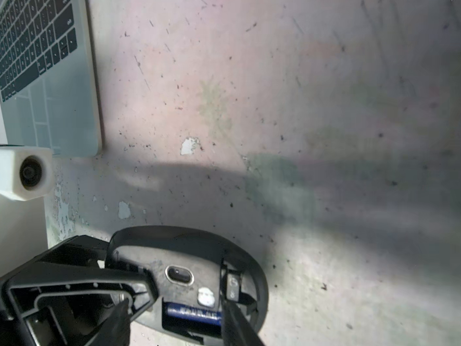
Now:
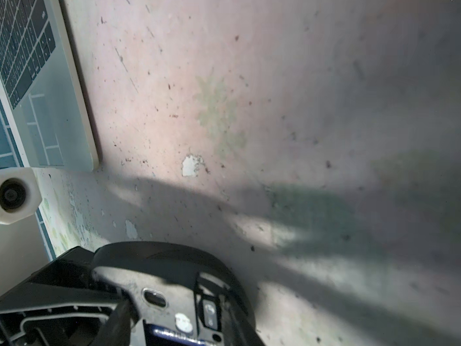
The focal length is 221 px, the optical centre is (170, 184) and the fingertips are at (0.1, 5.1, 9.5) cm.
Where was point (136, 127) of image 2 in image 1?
[144, 117]
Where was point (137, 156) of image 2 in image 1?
[141, 141]
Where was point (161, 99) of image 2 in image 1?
[169, 96]
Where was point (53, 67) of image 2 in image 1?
[70, 65]
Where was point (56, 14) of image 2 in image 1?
[83, 23]
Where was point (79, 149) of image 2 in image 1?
[84, 137]
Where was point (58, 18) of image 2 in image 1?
[85, 26]
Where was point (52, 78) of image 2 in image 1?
[67, 74]
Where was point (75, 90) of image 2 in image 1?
[90, 85]
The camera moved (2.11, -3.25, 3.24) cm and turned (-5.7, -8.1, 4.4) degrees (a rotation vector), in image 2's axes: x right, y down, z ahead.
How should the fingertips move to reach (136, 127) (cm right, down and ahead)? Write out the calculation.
Match in image 1: (144, 117)
Lens distortion: small
Without the rotation = (144, 117) rotated by (5.7, 8.1, -4.4) degrees = (169, 94)
Shift in x = 169 − 136 = 33 px
Pixels from centre = 169 − 170 = -1 px
Depth = (focal length × move right − pixels from centre × move ahead) ÷ shift = (221 × 2.11 − (-1) × 3.24) ÷ 33 = (466.31 − (-3.24)) ÷ 33 = 469.55 ÷ 33 = 14.2 cm
Right of the camera ≈ -2.1 cm
Down from the camera ≈ -3.4 cm
Offset = (right, down, depth) − fingertips = (-2.1, -3.4, 14.2) − (0.1, 5.1, 9.5) = (-2.2, -8.5, 4.7) cm
Would the fingertips close on that exact spot? no
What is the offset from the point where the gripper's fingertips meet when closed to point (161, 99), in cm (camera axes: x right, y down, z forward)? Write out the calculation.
Match in image 1: (169, 96)
Lens distortion: small
Without the rotation = (169, 96) rotated by (5.7, 8.1, -4.4) degrees = (193, 68)
Shift in x = 193 − 161 = 32 px
Pixels from centre = 193 − 170 = 23 px
Depth = (focal length × move right − pixels from centre × move ahead) ÷ shift = (221 × 2.11 − 23 × 3.24) ÷ 32 = (466.31 − 74.52) ÷ 32 = 391.79 ÷ 32 = 12.2 cm
Right of the camera ≈ -0.5 cm
Down from the camera ≈ -4.4 cm
Offset = (right, down, depth) − fingertips = (-0.5, -4.4, 12.2) − (0.1, 5.1, 9.5) = (-0.6, -9.5, 2.7) cm
Would the fingertips close on that exact spot? no
